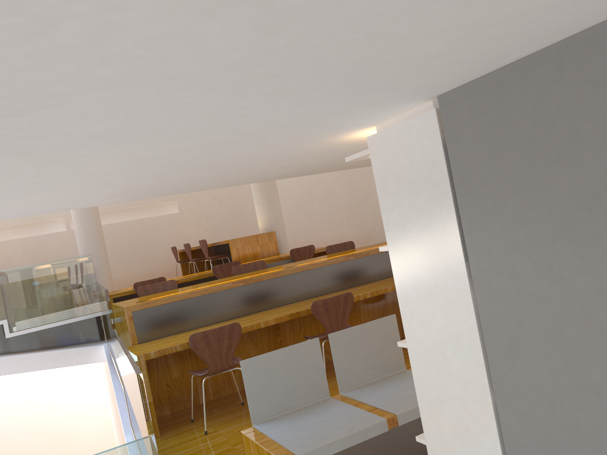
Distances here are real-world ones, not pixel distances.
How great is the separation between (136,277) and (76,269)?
3.93m

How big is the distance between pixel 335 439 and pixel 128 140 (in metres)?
1.64

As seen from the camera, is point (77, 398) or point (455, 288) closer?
point (455, 288)

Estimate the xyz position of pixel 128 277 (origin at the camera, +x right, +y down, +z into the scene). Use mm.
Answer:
(-3496, 1002, 10918)

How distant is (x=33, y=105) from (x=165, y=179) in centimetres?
119

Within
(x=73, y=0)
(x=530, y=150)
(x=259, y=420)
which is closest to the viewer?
(x=73, y=0)

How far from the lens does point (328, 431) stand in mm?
2468

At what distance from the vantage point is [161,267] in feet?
36.8

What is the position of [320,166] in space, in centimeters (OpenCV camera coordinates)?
(8, -30, 270)

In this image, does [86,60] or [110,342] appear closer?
[86,60]

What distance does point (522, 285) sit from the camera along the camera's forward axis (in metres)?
1.33

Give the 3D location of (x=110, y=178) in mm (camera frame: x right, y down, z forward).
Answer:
(-636, -162, 1812)

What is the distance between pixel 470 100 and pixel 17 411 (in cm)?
1079

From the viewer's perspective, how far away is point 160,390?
4376 mm

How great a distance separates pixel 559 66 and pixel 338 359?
2.15 meters

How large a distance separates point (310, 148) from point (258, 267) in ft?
12.9

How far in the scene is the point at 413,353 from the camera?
178 centimetres

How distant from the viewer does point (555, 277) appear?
1.25 metres

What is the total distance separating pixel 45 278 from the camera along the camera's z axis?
6.91 m

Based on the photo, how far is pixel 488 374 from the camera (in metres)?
1.50

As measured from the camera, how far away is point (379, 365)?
10.2ft

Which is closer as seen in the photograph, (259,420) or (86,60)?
(86,60)

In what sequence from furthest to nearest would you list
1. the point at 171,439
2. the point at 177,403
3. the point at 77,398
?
the point at 77,398
the point at 177,403
the point at 171,439
